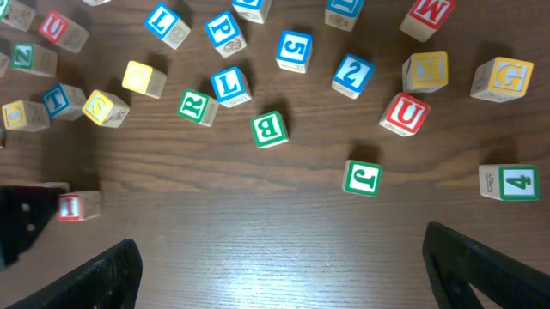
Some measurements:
Which way is the block at (407, 111) from the gripper, left or right?

Right, I think.

Verify: TCP axis passes within 40mm of the cube at (356, 69). True or false?

False

How far forward is the cube at (356, 69), measured from the fingertips along where the gripper points? [mm]

Around 199mm forward.

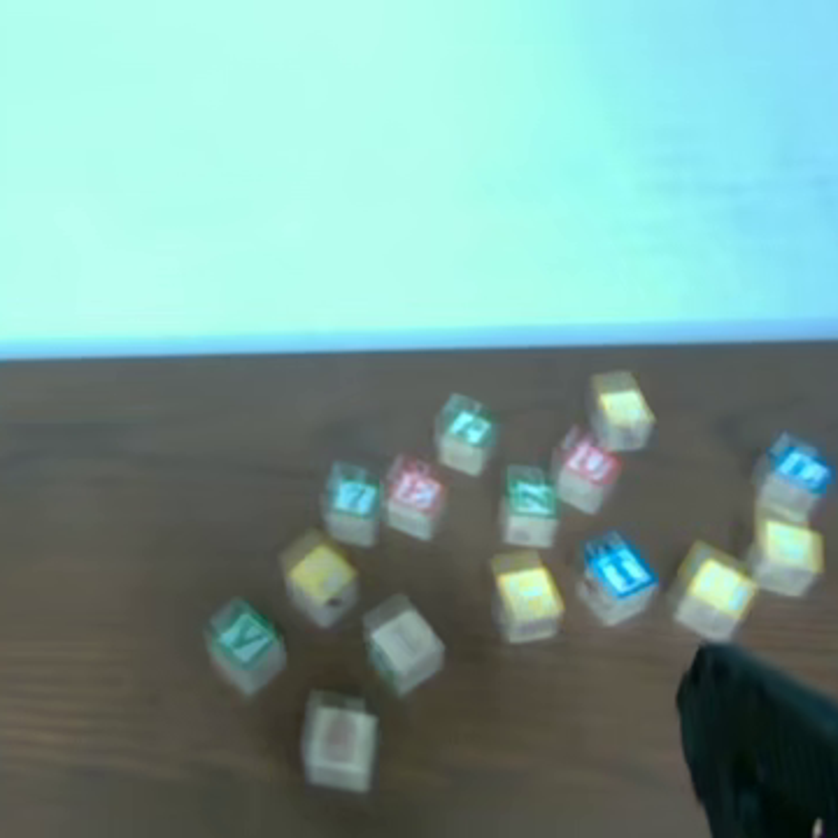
Which way is the block at (245, 648) from the gripper, left or right?

Left, I think.

How far forward is the block at (245, 648), measured from the fingertips along where the gripper points? [mm]

Around 254mm forward.

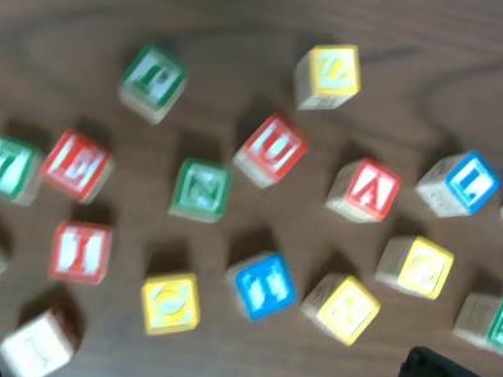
Which way is the cube at (273, 148) from the gripper, left or right?

Right, I think.

How far forward is the cube at (273, 148), measured from the fingertips along where the gripper points? [mm]

Around 177mm forward.

